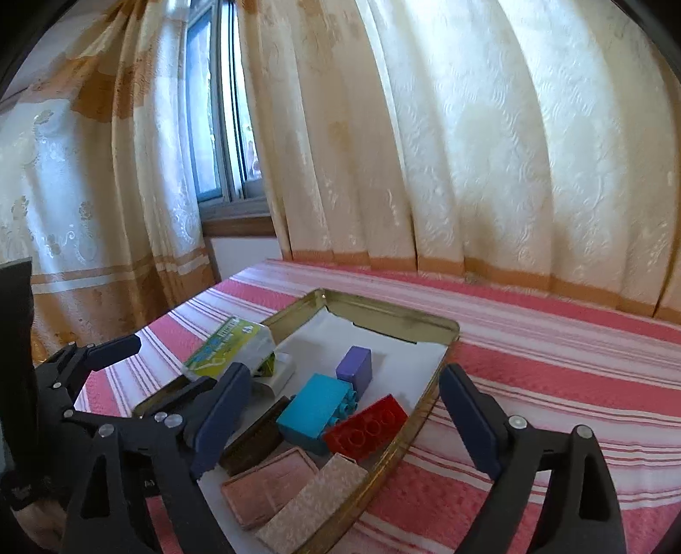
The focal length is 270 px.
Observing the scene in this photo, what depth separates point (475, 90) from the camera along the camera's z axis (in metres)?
0.29

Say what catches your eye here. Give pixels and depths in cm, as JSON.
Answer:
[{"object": "tin tray", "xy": [410, 318], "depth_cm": 28.9}]

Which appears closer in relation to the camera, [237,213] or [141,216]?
[237,213]

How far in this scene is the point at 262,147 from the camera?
1.747 ft

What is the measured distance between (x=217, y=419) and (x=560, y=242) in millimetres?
475

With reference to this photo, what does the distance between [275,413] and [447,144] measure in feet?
1.42

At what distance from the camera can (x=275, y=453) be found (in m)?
0.18

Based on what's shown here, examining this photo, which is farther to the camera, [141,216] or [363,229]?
[141,216]

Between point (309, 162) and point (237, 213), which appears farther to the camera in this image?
point (237, 213)

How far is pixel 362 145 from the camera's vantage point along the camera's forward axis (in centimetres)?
41.8

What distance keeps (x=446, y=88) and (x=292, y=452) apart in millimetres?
523

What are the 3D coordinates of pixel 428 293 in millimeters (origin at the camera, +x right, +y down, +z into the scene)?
(143, 26, 415)

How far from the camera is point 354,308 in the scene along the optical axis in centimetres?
34.1

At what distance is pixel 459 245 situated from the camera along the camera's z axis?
0.41m

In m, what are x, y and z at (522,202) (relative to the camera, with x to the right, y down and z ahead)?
(0.269, -0.116, 0.315)

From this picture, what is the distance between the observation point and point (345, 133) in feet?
1.42

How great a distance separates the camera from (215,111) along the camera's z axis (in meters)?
0.73

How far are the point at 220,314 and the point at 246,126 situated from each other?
0.71 metres
